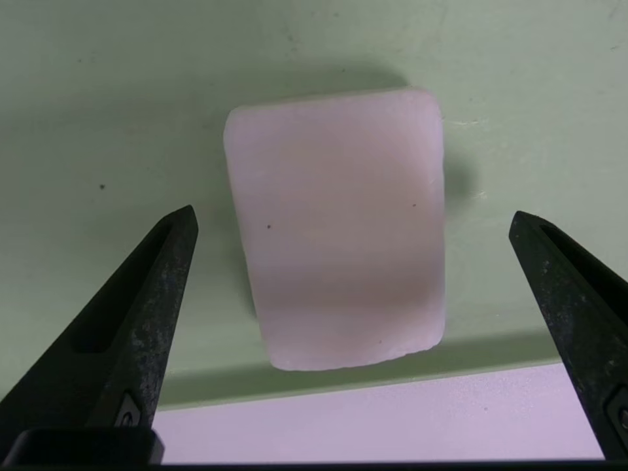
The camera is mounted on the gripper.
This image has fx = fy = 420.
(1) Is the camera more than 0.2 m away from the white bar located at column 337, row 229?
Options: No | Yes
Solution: No
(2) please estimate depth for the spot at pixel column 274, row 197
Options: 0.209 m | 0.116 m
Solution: 0.116 m
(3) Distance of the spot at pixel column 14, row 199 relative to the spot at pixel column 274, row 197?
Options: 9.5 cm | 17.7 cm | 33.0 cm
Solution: 9.5 cm
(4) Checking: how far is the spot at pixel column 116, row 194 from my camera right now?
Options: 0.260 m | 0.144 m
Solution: 0.144 m
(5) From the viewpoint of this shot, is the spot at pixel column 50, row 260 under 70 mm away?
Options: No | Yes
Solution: No
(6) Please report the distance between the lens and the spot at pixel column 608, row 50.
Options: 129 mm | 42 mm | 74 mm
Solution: 129 mm
